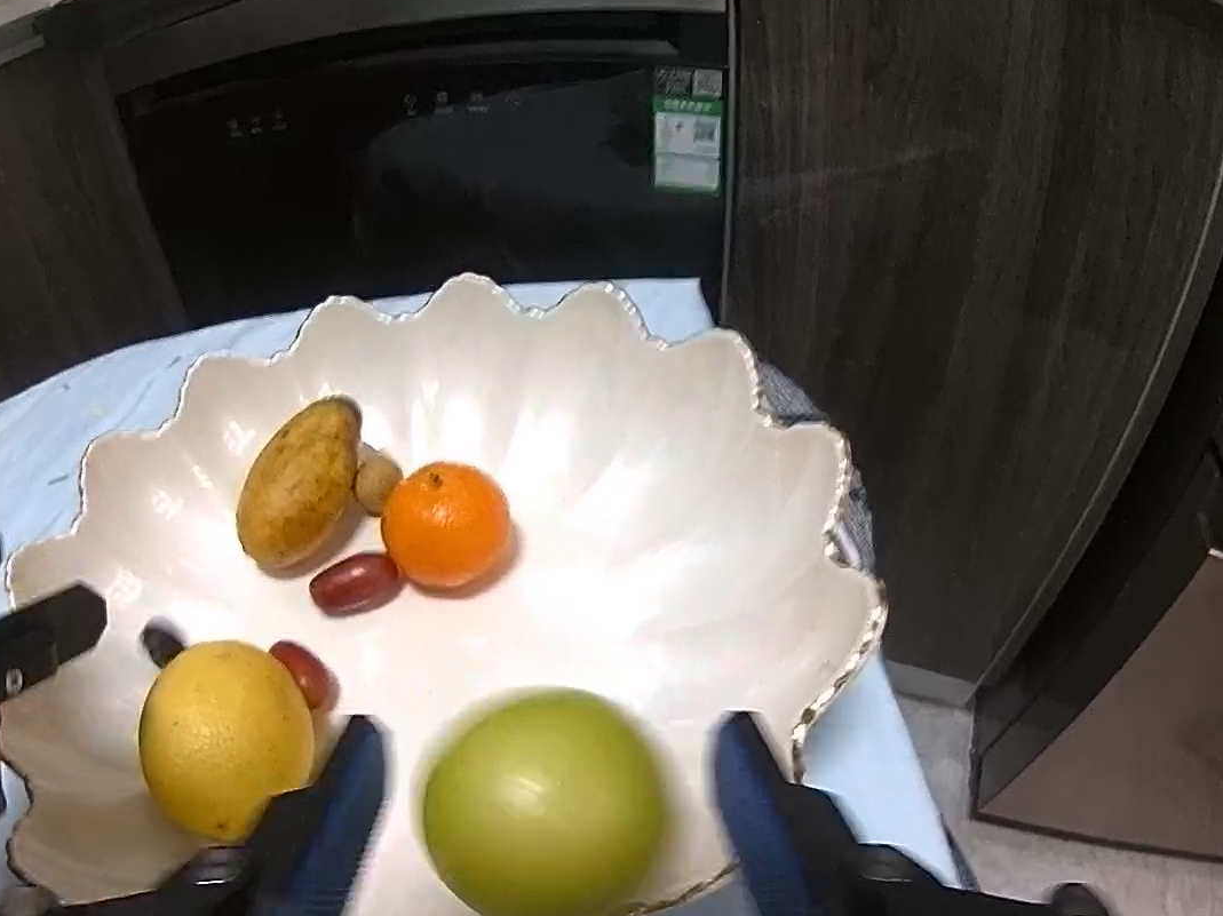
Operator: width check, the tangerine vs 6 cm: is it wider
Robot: No
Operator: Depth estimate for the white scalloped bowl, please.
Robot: Approx. 24.0 cm
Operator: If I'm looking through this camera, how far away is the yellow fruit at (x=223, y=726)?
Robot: Approx. 16.7 cm
